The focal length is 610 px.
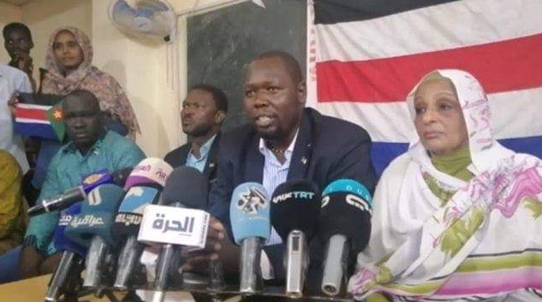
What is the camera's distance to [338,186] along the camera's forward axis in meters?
1.25

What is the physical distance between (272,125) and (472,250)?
1.94ft

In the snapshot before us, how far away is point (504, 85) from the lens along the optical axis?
6.70 feet

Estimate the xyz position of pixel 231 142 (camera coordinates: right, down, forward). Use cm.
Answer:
(-12, -2, 177)

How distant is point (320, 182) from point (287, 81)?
291mm

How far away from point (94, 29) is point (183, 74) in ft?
2.25

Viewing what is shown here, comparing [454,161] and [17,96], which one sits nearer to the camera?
[454,161]

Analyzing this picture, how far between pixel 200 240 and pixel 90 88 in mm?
2116

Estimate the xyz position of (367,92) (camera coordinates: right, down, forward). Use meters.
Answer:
(0.39, -0.24, 2.47)

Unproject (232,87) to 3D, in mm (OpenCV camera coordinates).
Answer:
(-202, -329, 3165)

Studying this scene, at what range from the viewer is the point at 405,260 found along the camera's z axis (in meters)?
1.53

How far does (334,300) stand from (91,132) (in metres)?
1.79

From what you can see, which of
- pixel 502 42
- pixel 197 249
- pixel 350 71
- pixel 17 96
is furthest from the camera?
pixel 17 96

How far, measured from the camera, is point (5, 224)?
2.64m

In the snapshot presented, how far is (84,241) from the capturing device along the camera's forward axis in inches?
56.2

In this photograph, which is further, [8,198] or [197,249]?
[8,198]

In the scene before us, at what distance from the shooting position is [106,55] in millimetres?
3585

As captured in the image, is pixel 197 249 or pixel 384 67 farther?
pixel 384 67

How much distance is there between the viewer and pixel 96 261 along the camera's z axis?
1.32 m

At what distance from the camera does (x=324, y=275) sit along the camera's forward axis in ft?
3.49

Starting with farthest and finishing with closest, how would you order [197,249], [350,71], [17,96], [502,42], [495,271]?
1. [17,96]
2. [350,71]
3. [502,42]
4. [495,271]
5. [197,249]

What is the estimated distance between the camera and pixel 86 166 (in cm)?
262

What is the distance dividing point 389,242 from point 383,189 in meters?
0.14
